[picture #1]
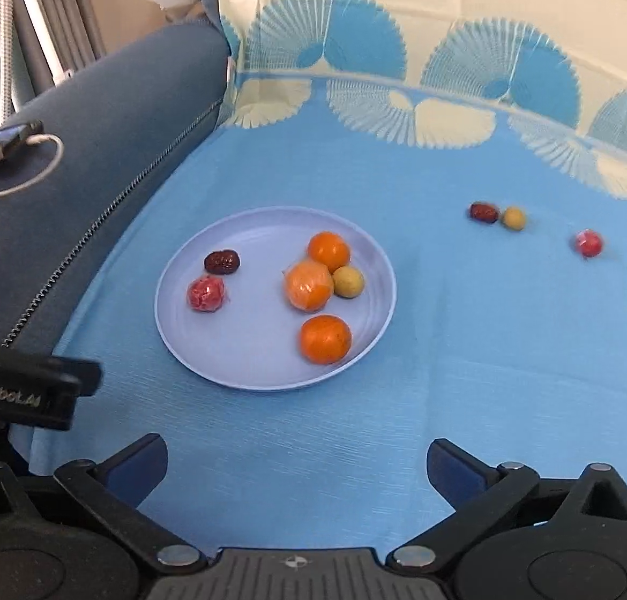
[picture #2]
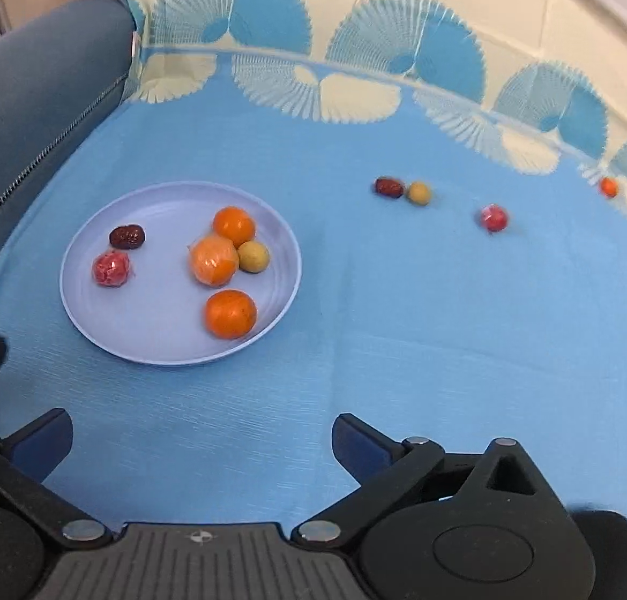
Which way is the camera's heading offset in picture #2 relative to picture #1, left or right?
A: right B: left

A: right

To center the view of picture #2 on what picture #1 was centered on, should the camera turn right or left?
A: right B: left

B: left

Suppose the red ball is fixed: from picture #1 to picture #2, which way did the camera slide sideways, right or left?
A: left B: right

B: right

